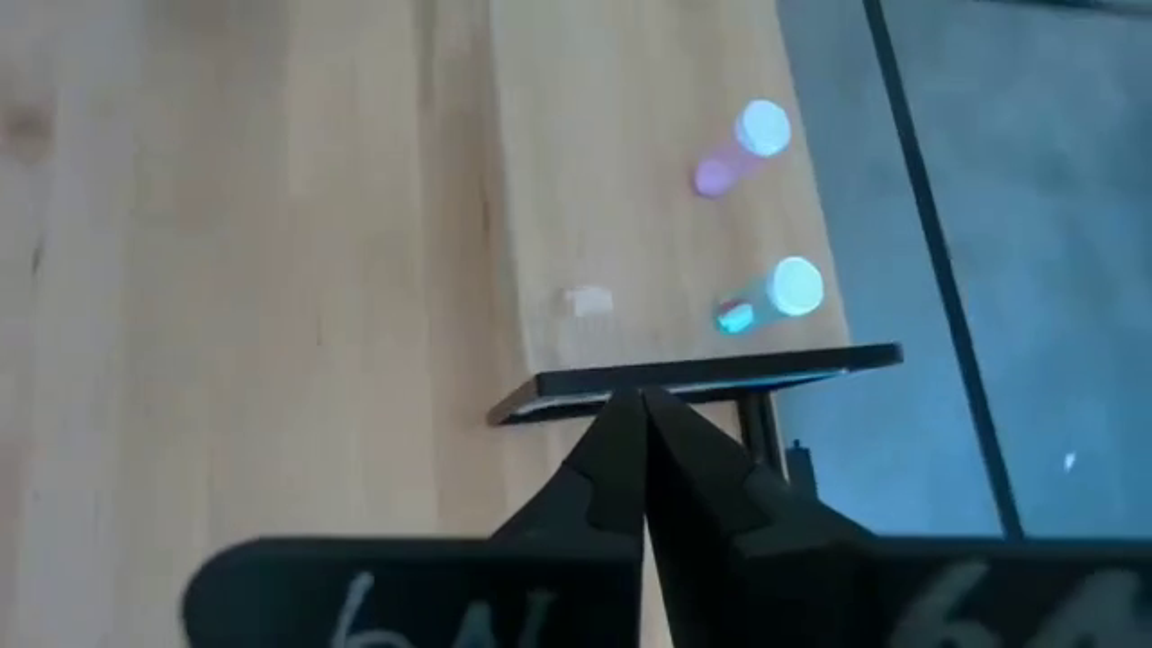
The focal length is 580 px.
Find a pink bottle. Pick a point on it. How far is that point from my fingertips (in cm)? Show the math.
Where the fingertips would meet: at (631, 416), depth ~ 10.9 cm
Pink bottle: at (762, 132), depth ~ 29.1 cm
Forward = object depth - fingertip depth = 29.1 - 10.9 = 18.2 cm
Right of the fingertips ~ 8.3 cm
Down from the fingertips ~ -11.2 cm
Straight-line distance = sqrt(forward**2 + right**2 + down**2) = sqrt(18.2**2 + 8.3**2 + (-11.2)**2) = 22.9 cm
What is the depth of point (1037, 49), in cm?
212.2
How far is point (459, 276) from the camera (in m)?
0.44
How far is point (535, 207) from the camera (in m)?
0.31
